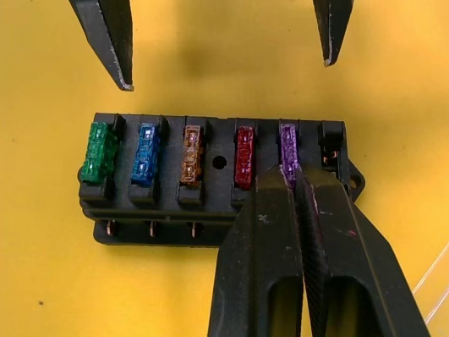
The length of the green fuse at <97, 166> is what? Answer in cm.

close to 1.9 centimeters

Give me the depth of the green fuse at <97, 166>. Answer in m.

Maybe 0.102 meters.

